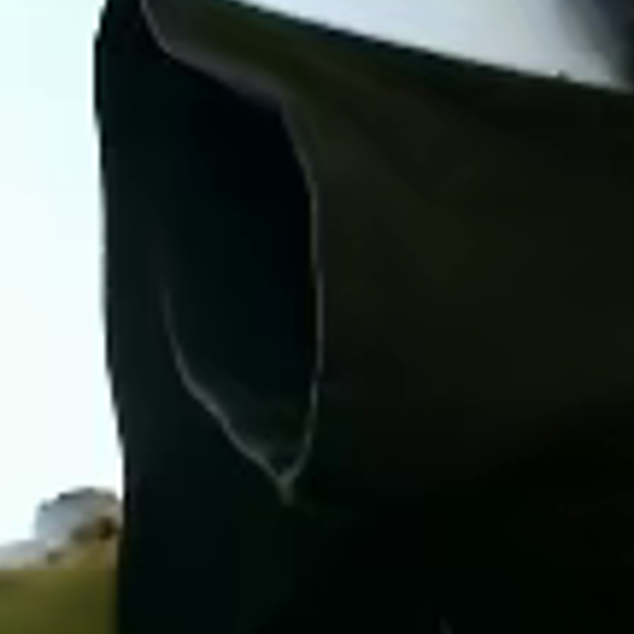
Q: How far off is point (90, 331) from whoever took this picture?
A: 27.3 centimeters.
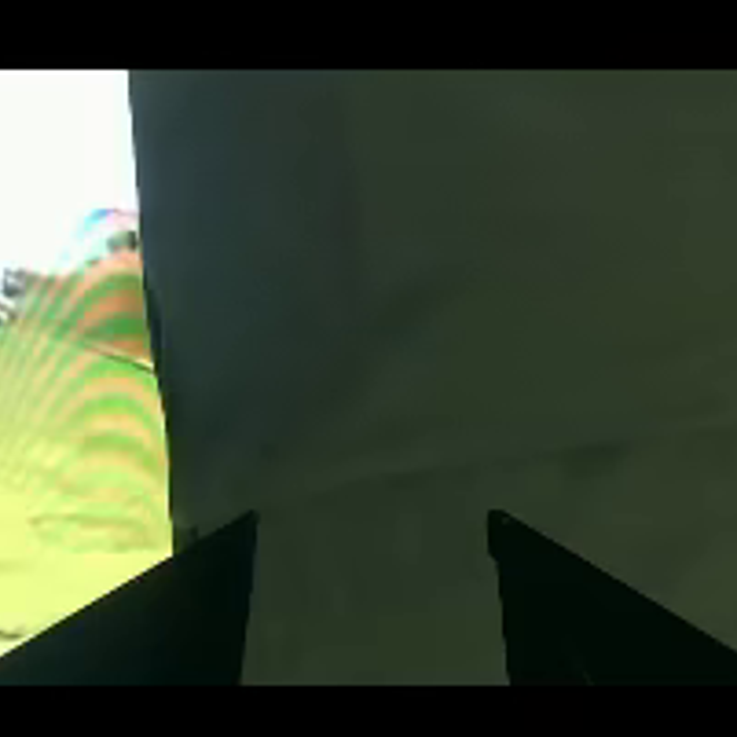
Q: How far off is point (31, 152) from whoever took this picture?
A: 19.1 centimeters.
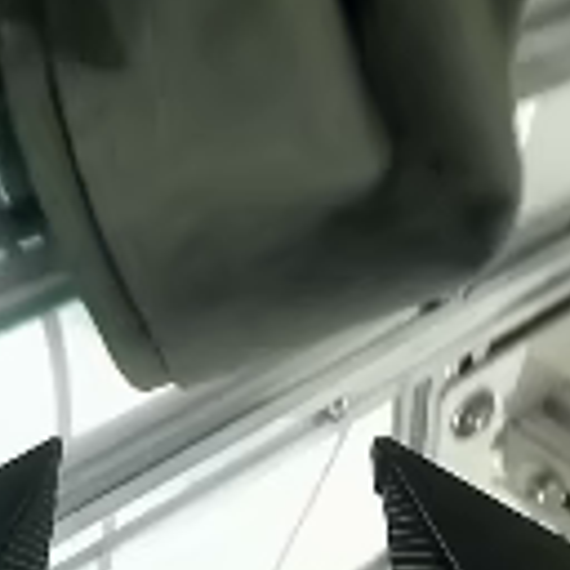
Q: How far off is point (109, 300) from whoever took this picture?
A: 24.0 centimeters.
